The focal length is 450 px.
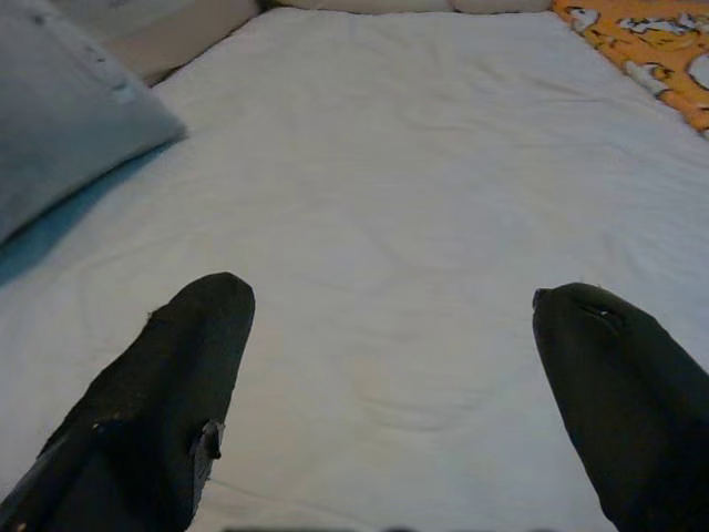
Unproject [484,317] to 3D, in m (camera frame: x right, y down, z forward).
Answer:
(0.085, 0.034, 0.312)

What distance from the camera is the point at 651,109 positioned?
607mm

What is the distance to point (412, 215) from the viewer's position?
41.1 cm

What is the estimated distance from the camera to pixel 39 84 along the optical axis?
36.5cm

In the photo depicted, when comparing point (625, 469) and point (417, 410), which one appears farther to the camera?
point (417, 410)

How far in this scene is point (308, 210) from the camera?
1.359 feet

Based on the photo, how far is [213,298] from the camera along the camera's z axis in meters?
0.086

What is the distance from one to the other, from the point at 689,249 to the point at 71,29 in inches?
22.54

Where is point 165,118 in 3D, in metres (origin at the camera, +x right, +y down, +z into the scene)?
(-0.214, -0.165, 0.500)

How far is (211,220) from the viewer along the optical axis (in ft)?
1.309

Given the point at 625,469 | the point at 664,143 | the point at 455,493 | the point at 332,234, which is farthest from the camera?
the point at 664,143

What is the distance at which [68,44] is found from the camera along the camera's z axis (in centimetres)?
40.2

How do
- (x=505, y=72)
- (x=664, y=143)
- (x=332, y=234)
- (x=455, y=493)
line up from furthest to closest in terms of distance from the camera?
(x=505, y=72) → (x=664, y=143) → (x=332, y=234) → (x=455, y=493)

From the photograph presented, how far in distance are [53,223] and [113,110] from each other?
120mm

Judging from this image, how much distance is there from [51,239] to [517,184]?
1.397 ft

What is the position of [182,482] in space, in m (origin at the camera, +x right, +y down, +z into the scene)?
(-0.026, 0.032, 0.067)

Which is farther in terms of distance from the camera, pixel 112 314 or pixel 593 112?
pixel 593 112

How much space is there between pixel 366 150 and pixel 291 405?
0.329 metres

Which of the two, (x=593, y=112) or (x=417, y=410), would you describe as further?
(x=593, y=112)

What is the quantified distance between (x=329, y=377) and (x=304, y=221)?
171 millimetres

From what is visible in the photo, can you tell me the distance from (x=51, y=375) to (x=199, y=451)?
266 mm

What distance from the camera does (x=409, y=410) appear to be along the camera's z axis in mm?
254

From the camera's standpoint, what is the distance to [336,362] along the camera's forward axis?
0.279 m
